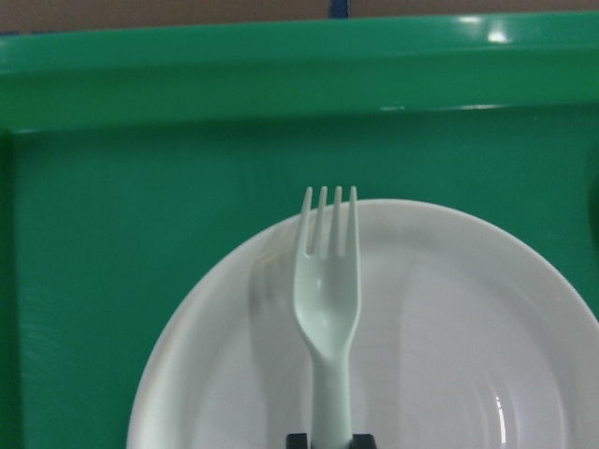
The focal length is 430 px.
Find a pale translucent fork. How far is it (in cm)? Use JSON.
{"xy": [328, 299], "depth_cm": 16.2}
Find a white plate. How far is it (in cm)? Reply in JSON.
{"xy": [474, 354], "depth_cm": 17.5}
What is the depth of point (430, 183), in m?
0.19
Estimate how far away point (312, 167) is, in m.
0.18
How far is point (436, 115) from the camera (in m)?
0.19
